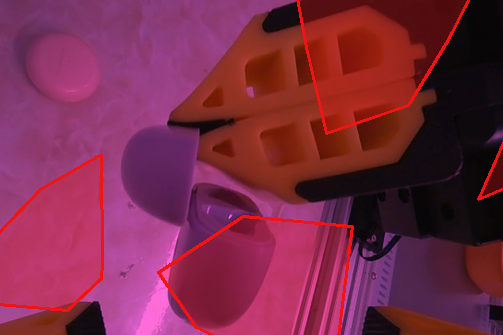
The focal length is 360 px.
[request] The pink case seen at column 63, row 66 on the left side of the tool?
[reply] yep
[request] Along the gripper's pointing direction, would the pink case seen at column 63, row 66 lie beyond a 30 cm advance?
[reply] nope
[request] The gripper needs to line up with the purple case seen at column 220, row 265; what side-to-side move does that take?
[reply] 0.3 cm to the left
